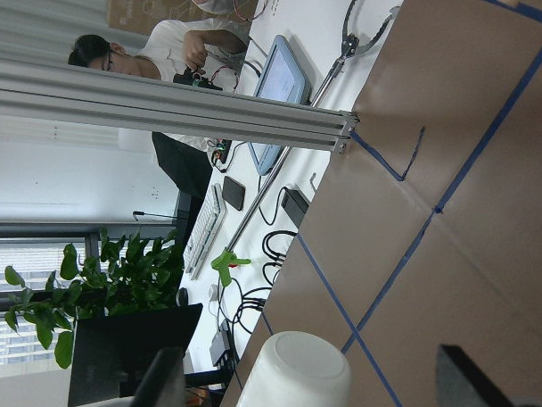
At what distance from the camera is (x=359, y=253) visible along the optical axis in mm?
660

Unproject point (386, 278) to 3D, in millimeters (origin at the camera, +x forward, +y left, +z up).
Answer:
(606, -170, -109)

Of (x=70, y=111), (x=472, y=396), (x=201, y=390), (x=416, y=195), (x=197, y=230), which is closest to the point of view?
(x=472, y=396)

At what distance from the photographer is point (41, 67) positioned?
0.461m

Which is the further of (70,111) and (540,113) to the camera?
(70,111)

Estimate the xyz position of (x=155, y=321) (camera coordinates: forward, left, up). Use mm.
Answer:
(1088, 302, -310)

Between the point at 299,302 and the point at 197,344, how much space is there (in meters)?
0.890

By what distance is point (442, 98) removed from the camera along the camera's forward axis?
0.526 meters

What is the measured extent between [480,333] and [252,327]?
0.726m

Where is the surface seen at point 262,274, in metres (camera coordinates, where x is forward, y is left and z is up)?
(1.116, 0.023, -0.191)

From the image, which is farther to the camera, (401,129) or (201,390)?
(201,390)

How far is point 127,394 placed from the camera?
3.814ft

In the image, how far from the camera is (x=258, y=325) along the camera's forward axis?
972 mm

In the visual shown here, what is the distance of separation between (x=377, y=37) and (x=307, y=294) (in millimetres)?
485

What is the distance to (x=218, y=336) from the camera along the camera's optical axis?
1.333 metres

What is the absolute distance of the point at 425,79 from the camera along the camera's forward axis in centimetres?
55.0

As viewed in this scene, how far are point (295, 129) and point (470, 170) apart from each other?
255 mm

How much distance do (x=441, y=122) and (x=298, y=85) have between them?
0.452m

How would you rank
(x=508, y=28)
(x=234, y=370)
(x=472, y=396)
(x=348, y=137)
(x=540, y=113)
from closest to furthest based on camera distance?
(x=472, y=396) → (x=540, y=113) → (x=508, y=28) → (x=348, y=137) → (x=234, y=370)

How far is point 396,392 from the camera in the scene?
0.583 m

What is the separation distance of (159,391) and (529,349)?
43.8 cm

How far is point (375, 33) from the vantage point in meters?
0.751

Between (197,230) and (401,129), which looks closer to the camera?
(401,129)
